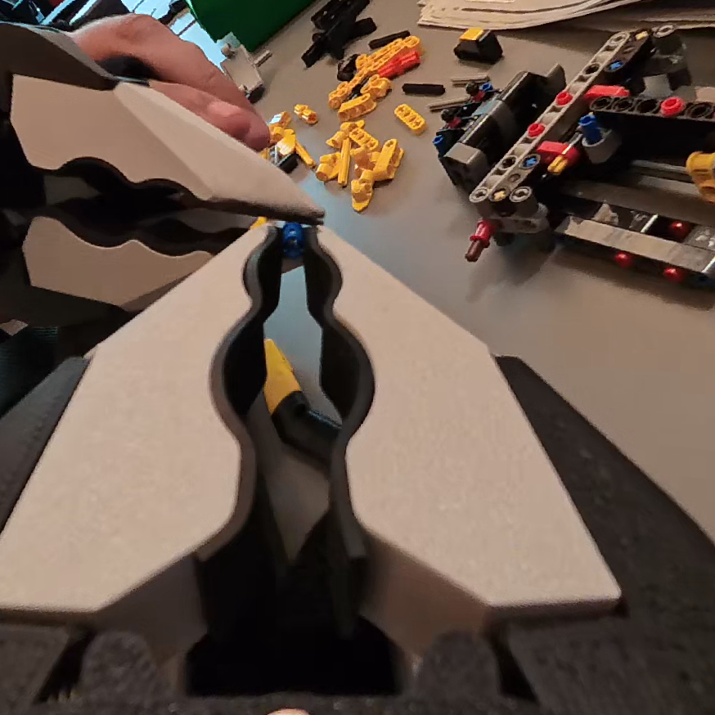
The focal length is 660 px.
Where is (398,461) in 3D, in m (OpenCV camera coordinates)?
(0.004, 0.012, 0.081)

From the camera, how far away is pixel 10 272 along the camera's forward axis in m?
0.202

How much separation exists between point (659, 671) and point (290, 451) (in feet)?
0.627

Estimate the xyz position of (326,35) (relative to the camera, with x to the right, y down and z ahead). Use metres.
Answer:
(-0.024, -0.228, 0.442)

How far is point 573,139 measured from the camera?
0.225m

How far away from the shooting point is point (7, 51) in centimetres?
17.3

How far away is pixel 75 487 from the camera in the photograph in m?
0.075

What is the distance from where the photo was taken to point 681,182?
0.218 meters

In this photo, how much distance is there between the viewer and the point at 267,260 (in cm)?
12.0

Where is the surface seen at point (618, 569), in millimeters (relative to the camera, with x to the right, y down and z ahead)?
(26, 21, 72)

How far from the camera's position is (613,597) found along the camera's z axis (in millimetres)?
69

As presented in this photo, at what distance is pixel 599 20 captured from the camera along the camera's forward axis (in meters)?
0.295

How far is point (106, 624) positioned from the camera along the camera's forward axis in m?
0.063
